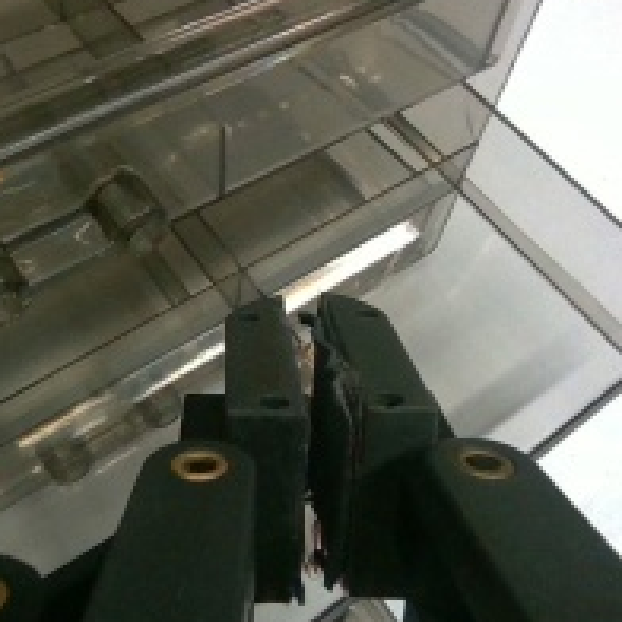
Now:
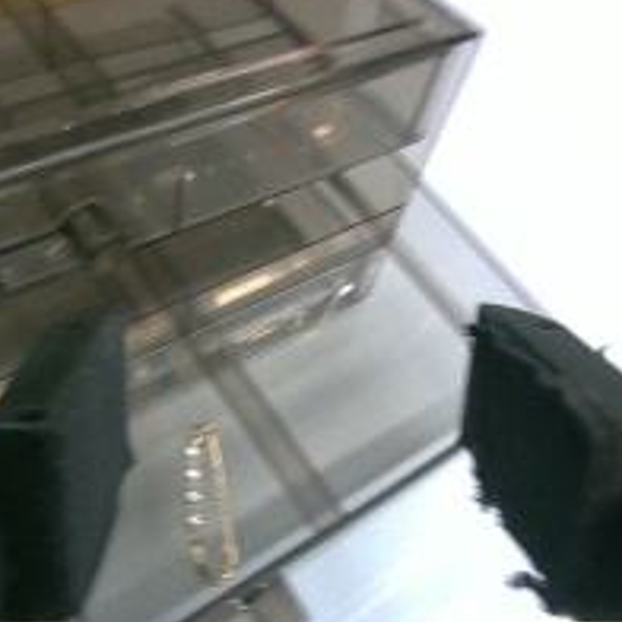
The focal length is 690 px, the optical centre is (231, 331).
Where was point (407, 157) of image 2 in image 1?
[477, 87]
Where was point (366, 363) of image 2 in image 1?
[440, 323]
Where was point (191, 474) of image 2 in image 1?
hidden
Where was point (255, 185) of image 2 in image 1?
[304, 135]
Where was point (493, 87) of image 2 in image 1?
[558, 0]
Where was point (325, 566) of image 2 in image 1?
hidden
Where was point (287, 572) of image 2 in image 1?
hidden
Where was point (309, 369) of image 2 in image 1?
hidden
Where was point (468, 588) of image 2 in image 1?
hidden
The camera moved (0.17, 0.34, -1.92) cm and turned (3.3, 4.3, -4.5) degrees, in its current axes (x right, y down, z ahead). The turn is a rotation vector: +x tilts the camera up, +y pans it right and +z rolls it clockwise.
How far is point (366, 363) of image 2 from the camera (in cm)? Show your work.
Match in image 1: (440, 323)
Lens distortion: small
With the camera's turn undone = (440, 323) rotated by (-3.3, -4.3, 4.5) degrees = (383, 377)
Parallax in x = 383 − 366 = 17 px
Pixels from centre = 383 − 231 = 152 px
Depth = (focal length × move right − pixels from centre × move ahead) / parallax = (690 × 0.17 − 152 × (-1.92)) / 17 = (117.3 − (-291.84)) / 17 = 409.14 / 17 = 24.1 cm
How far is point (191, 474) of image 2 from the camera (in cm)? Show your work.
Match in image 1: hidden, so can't triangulate
Depth ≈ 19.9 cm
